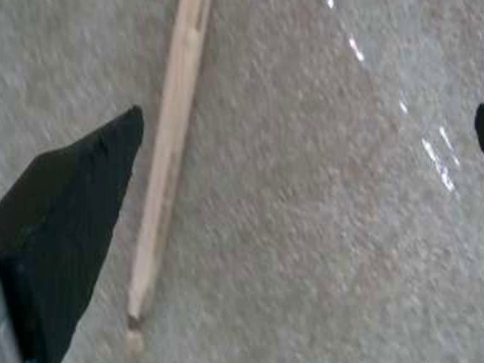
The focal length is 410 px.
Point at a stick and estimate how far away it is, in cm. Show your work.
Position in the image: (158, 226)
Edges: (166, 69), (196, 75)
Apparent span = sqrt((196 - 166)**2 + (75 - 69)**2) = 31 px
Real span ~ 1.5 cm
Depth = focal length * real span / apparent span = 410 * 1.5 / 31 = 19.8 cm
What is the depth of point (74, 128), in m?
0.22
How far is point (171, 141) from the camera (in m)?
0.21
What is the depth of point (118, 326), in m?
0.23
